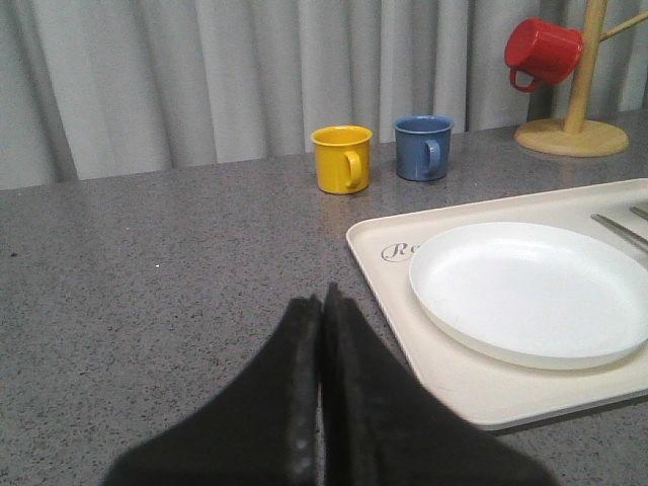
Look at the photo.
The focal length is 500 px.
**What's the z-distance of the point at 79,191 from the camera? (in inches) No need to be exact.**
27in

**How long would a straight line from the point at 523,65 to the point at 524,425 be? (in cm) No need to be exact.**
53cm

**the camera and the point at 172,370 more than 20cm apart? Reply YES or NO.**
YES

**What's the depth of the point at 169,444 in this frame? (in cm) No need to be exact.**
6cm

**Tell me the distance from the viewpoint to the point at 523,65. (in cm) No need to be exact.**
68cm

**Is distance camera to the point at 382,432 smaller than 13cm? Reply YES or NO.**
YES

